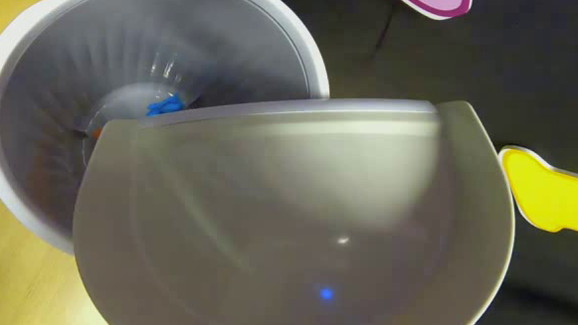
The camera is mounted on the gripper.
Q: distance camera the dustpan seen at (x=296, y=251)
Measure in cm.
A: Estimated at 15.2 centimetres.
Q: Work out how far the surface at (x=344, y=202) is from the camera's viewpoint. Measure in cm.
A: Around 15.8 centimetres.
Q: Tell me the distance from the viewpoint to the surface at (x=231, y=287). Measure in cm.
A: Looks like 14.2 centimetres.
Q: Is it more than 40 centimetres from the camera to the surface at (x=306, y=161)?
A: no
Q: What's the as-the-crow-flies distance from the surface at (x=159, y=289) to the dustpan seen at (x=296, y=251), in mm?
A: It's about 72 millimetres.
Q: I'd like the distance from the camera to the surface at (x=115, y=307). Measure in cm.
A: Its depth is about 10.3 centimetres.
